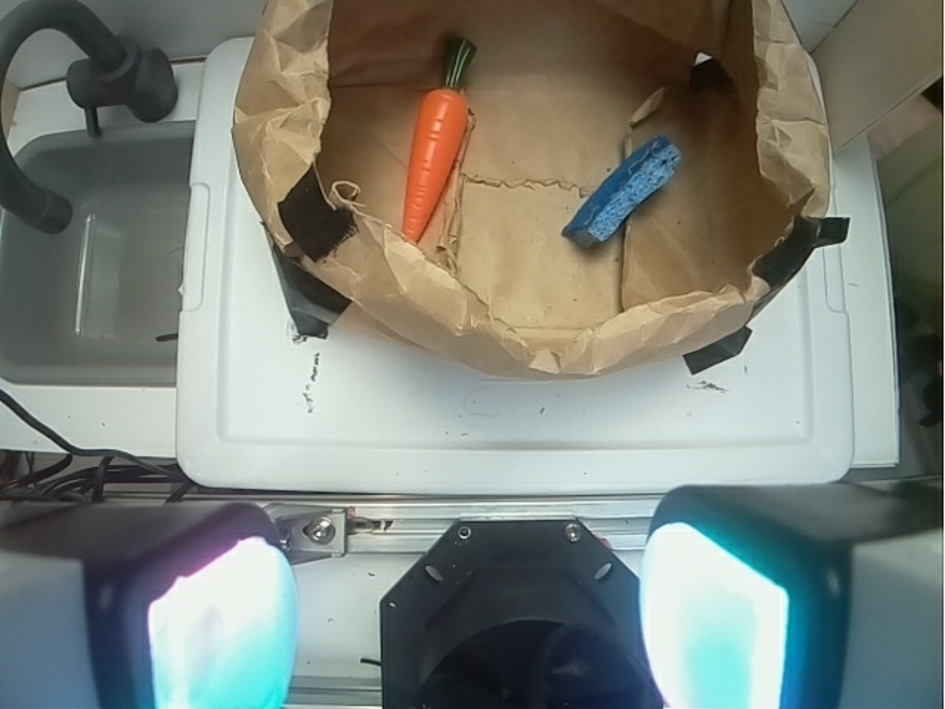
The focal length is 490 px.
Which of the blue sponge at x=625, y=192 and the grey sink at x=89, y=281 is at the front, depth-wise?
the blue sponge

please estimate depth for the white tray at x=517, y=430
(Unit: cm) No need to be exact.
29 cm

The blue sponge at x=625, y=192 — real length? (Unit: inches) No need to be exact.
3 in

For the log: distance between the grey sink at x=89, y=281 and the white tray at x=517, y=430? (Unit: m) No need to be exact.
0.31 m

